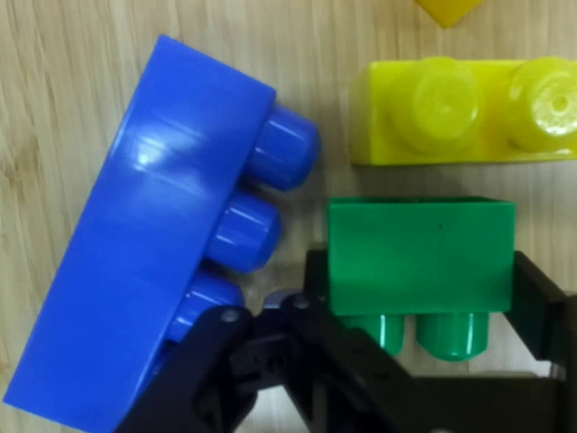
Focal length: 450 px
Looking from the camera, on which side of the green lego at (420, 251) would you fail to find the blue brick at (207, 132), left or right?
right
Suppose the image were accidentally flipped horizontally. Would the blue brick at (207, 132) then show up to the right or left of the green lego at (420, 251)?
right
